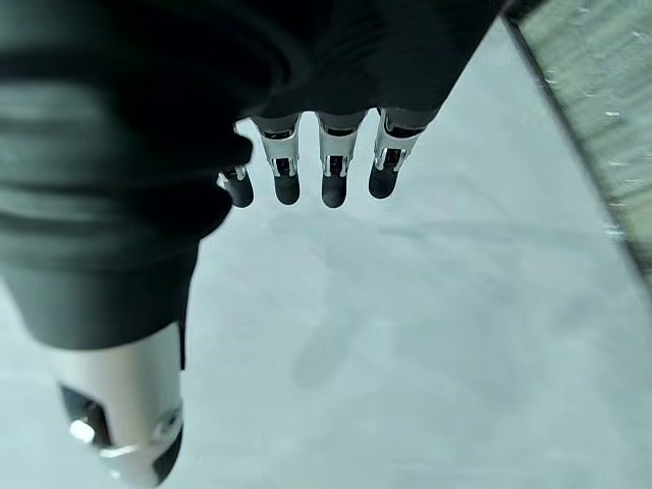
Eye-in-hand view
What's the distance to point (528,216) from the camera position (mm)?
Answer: It's roughly 433mm from the lens.
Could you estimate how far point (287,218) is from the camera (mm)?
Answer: Looks like 254mm.
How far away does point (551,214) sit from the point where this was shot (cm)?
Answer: Around 46.5cm.
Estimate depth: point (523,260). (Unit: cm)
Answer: Maybe 40.3cm.
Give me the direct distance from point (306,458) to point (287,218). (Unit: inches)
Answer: approx 6.8in
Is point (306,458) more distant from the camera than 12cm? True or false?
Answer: true
